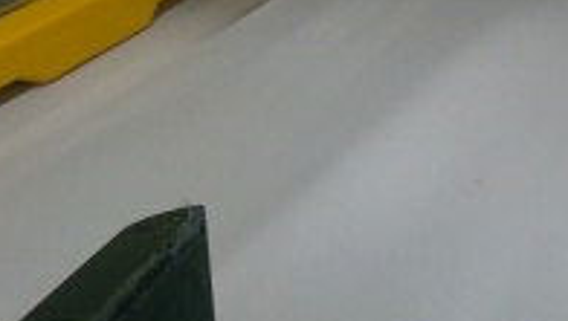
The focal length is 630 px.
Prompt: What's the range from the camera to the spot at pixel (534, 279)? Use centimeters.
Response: Roughly 18.5 cm from the viewpoint.

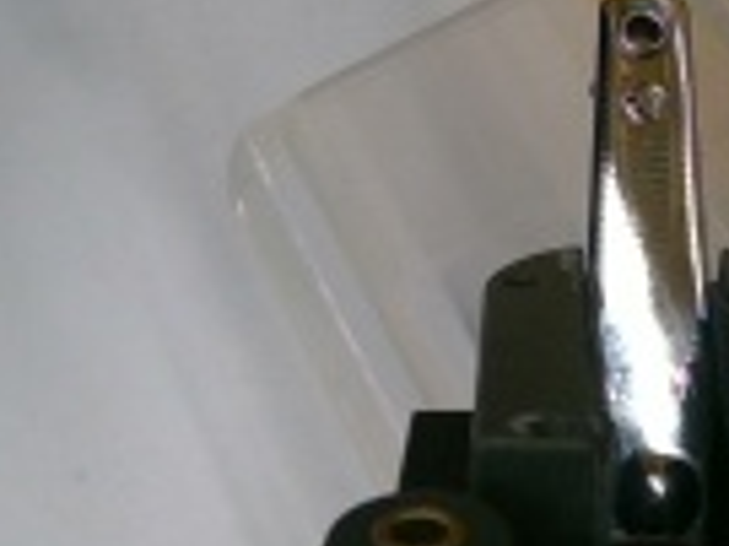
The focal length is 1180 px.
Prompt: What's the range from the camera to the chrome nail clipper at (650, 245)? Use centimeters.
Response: Roughly 9.0 cm from the viewpoint.

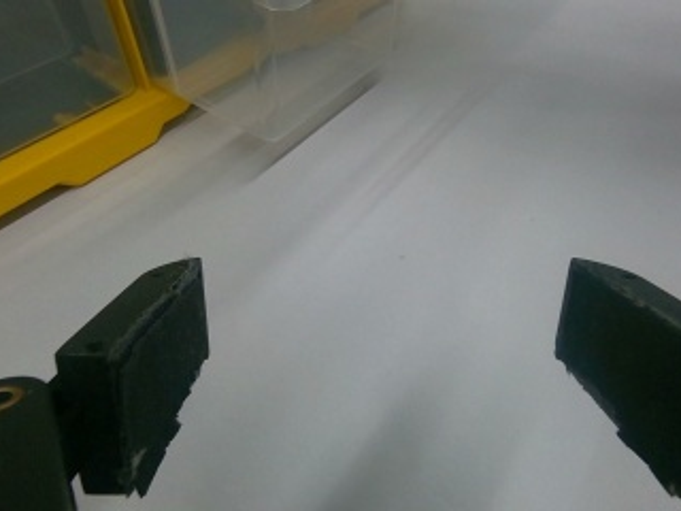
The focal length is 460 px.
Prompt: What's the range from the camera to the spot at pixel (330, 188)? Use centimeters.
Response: Roughly 24.8 cm from the viewpoint.

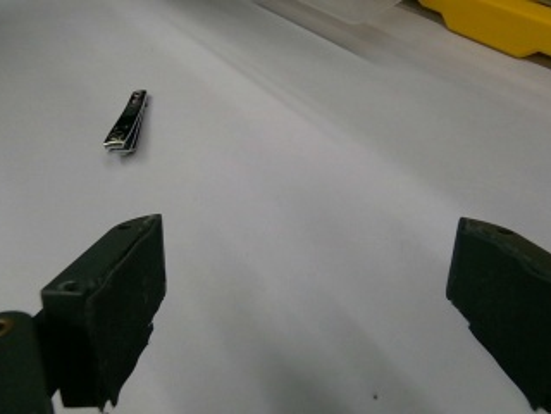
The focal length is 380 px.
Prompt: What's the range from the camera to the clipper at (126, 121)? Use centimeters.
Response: Roughly 20.5 cm from the viewpoint.

